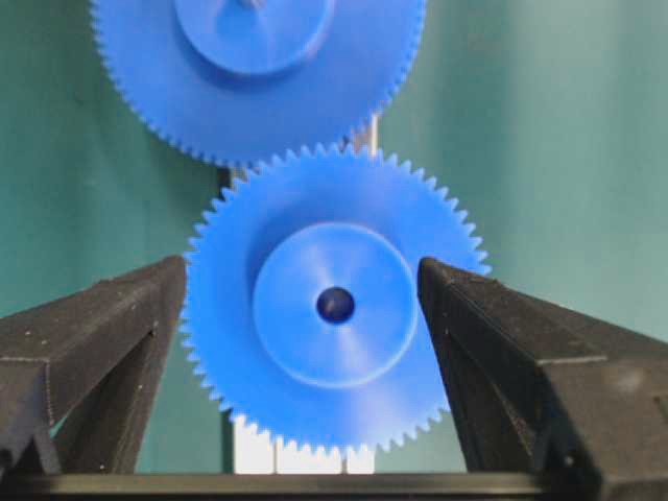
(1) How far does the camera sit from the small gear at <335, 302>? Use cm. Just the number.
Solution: 20.8
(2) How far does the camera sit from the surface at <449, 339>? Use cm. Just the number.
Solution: 14.4
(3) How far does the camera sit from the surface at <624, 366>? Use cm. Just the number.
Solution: 9.5
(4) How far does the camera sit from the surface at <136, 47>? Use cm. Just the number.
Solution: 23.4
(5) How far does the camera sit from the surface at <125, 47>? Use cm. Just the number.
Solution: 23.5
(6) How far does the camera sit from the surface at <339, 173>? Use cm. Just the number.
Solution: 21.5
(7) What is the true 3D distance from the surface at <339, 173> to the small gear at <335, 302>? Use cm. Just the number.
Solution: 4.2
